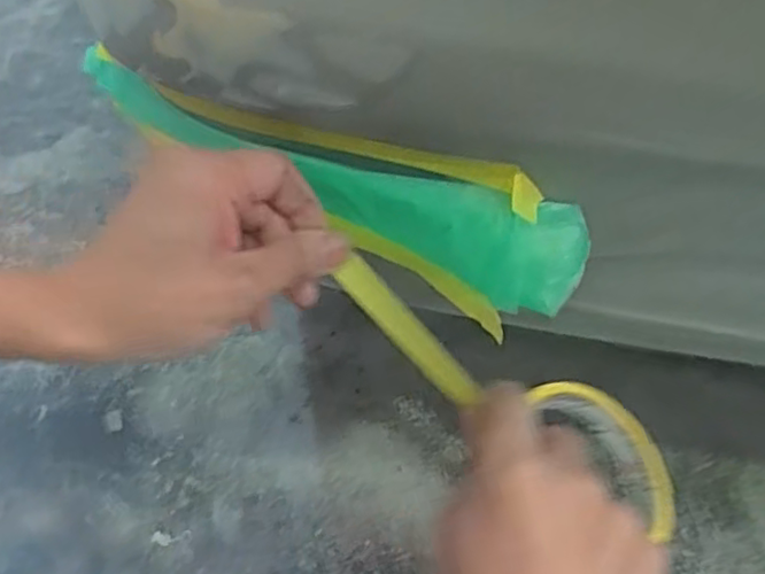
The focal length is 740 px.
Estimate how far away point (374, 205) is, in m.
0.35
